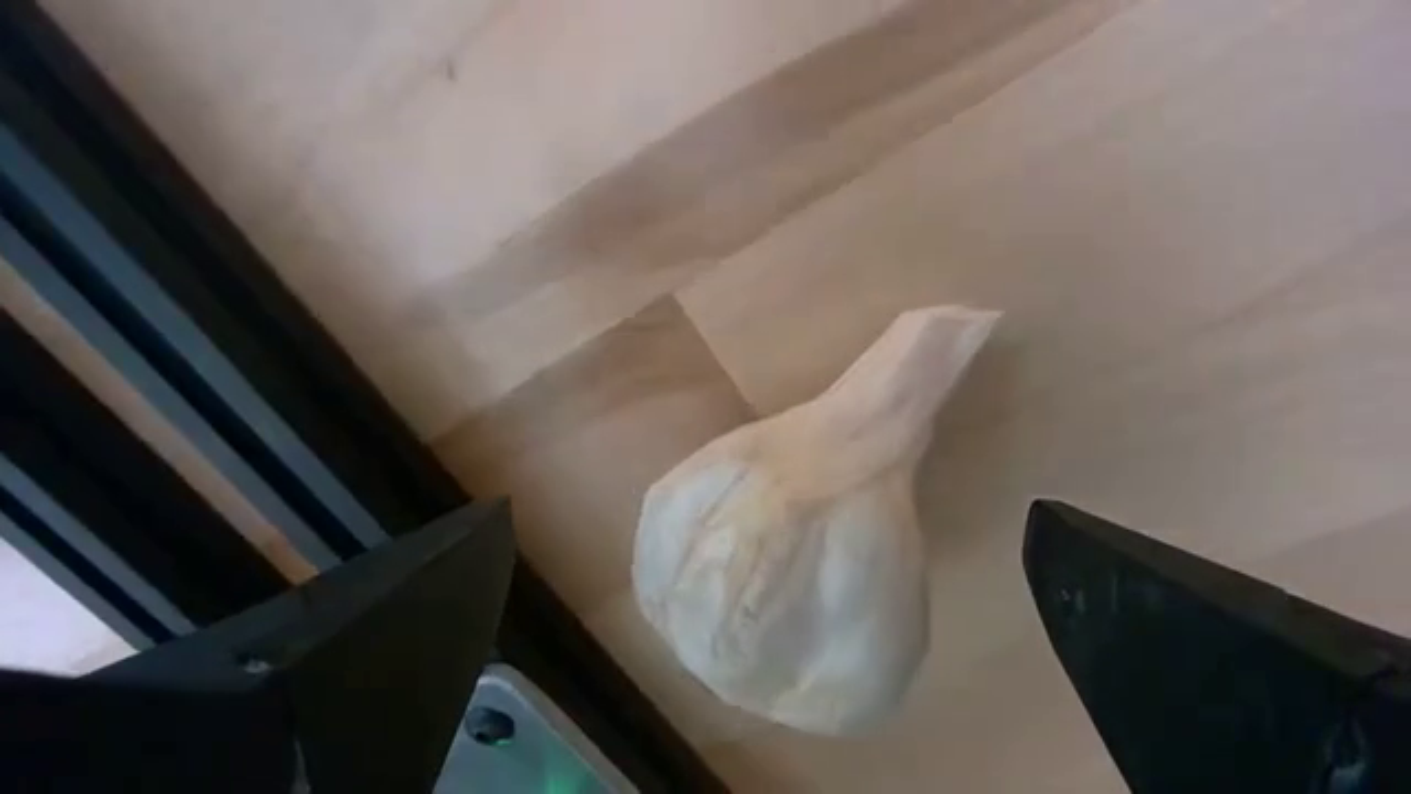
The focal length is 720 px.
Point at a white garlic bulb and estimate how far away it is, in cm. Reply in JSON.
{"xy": [794, 563], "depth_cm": 9.3}
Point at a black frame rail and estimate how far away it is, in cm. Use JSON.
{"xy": [197, 376], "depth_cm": 12.2}
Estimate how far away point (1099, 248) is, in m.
0.108
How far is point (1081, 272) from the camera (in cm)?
11.0
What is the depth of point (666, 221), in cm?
11.6
